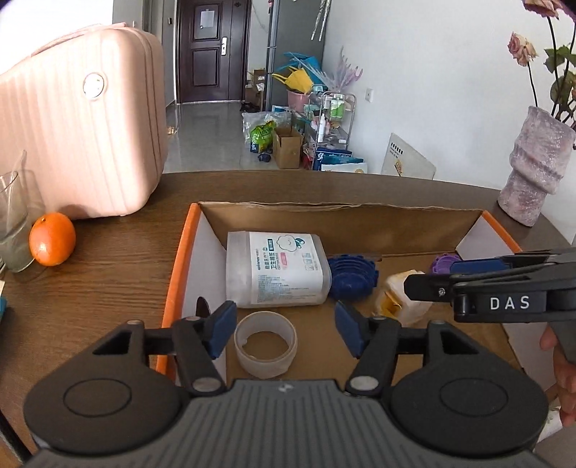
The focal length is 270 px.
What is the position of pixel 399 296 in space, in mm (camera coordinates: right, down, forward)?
(89, 44, 197)

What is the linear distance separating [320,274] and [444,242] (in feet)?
0.622

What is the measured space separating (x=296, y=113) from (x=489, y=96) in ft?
6.031

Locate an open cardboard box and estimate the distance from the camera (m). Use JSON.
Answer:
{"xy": [179, 273], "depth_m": 0.156}

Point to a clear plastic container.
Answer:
(275, 270)

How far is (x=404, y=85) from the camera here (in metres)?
1.121

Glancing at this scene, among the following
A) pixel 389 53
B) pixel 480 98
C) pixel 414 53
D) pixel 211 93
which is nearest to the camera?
pixel 480 98

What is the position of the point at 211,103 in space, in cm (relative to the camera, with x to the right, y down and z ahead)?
(-122.6, -223.0, 386.5)

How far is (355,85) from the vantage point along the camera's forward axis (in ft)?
5.449

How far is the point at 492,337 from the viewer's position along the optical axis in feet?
0.682

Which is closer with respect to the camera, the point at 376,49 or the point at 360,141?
the point at 376,49

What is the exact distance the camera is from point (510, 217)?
41.8cm

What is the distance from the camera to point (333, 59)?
6.616 ft

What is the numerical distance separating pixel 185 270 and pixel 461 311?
0.164m

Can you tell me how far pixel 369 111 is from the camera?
4.994 ft

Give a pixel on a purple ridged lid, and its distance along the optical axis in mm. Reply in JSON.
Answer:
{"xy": [444, 262], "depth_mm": 255}

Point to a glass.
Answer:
[13, 223]

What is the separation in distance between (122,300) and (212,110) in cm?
398.0

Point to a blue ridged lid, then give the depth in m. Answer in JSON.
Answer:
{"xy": [353, 277], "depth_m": 0.234}

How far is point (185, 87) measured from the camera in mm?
3650

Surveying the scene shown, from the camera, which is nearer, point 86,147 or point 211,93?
point 86,147

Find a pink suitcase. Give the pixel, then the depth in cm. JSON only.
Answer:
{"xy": [79, 136], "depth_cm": 21.0}

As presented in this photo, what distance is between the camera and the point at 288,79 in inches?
84.77
